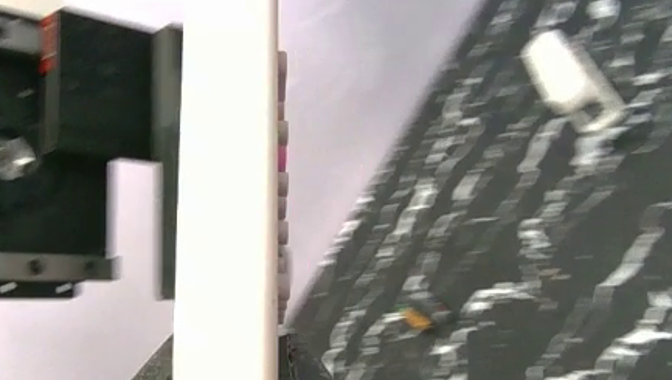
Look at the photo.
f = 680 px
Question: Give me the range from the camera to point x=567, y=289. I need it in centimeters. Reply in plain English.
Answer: Point x=567, y=289 has a depth from the camera of 50.8 cm.

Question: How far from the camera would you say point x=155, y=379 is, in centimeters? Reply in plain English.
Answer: The z-distance from the camera to point x=155, y=379 is 10.7 cm.

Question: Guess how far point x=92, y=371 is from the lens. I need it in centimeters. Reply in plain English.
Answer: Point x=92, y=371 lies at roughly 74.3 cm from the camera.

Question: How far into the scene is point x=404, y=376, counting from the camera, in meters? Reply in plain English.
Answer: The camera is separated from point x=404, y=376 by 0.598 m.

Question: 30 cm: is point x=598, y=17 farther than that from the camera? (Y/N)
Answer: Y

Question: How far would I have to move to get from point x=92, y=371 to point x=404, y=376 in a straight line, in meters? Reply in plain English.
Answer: Point x=404, y=376 lies at a distance from point x=92, y=371 of about 0.376 m.

